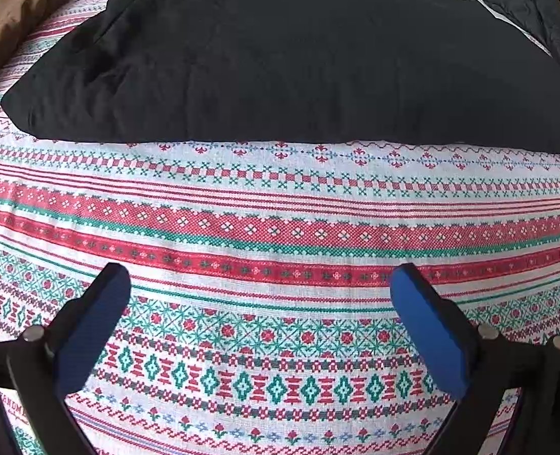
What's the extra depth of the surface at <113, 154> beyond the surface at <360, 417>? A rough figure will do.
My estimate is 7 centimeters.
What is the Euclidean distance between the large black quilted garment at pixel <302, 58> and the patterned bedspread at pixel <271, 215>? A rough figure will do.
Looks like 14 centimeters.
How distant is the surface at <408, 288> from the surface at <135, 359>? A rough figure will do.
They're about 16 centimeters apart.
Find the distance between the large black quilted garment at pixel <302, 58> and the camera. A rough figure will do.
Depth: 24 centimeters.
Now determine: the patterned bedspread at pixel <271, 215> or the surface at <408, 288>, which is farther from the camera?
I'd go with the patterned bedspread at pixel <271, 215>.
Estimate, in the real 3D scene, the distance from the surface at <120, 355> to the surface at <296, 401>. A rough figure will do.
About 11 centimeters apart.
